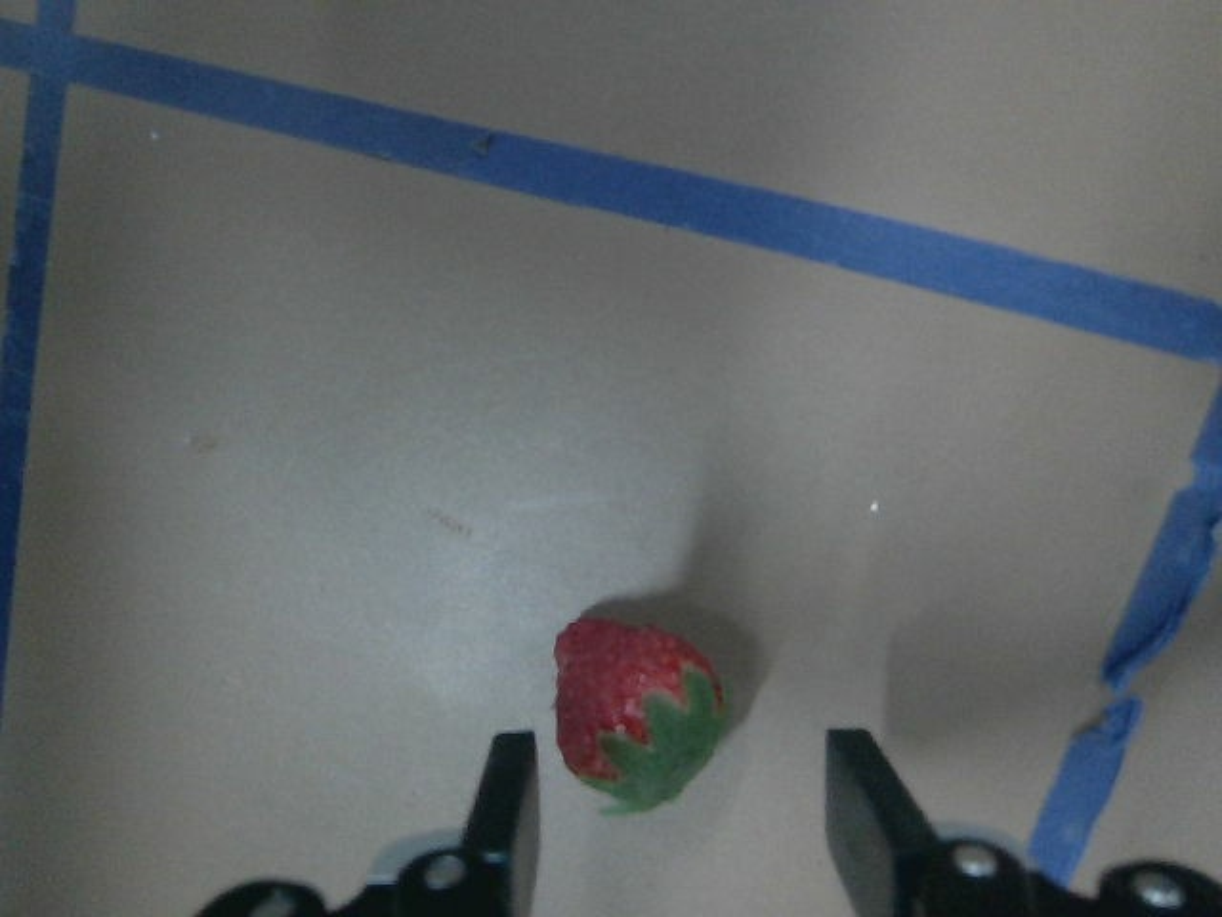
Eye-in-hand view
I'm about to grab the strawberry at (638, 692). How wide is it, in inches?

To fit around the strawberry at (638, 692), the fingers should spread 1.2 inches.

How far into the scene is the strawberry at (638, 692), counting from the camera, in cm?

The strawberry at (638, 692) has a depth from the camera of 15.4 centimetres.

